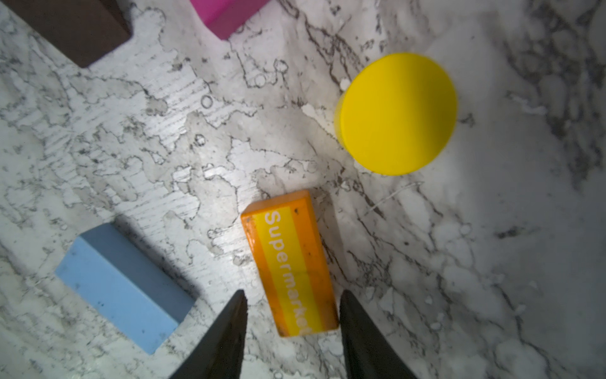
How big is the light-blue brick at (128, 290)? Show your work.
True span ≈ 6.0 cm
Edge pixels: (74, 241), (173, 331)
Apparent span = √((173 − 74)² + (331 − 241)²) = 134 px
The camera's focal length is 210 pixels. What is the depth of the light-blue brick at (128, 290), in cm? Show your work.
Depth = focal length × true span / apparent span = 210 × 6.0 / 134 = 9.4 cm
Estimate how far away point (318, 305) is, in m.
0.091
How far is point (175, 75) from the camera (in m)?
0.090
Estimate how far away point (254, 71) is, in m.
0.087
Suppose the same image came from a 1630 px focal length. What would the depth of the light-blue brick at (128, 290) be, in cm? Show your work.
Depth = focal length × true span / apparent span = 1630 × 6.0 / 134 = 73.0 cm
